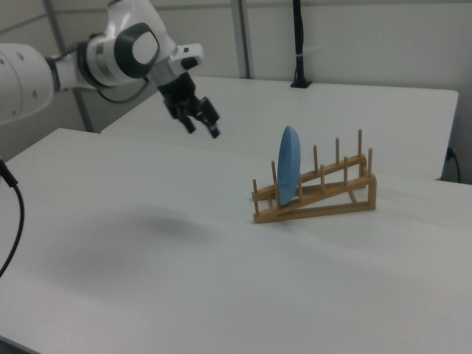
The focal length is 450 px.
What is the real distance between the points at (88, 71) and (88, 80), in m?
0.023
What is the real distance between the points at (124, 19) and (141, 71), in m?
0.099
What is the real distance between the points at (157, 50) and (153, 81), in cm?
8.8
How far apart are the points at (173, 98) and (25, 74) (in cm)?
37.4
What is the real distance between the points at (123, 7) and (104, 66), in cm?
11.7
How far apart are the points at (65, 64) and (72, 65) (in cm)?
1.8
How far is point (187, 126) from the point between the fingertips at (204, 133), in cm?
4.8
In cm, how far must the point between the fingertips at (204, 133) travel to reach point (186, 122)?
5.3
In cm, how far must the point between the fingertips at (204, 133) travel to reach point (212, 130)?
5.5
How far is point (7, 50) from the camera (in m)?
0.618
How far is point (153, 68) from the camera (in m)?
0.906
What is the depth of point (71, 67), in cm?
84.2
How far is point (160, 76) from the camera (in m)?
0.917
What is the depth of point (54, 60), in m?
0.808
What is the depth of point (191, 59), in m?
0.910
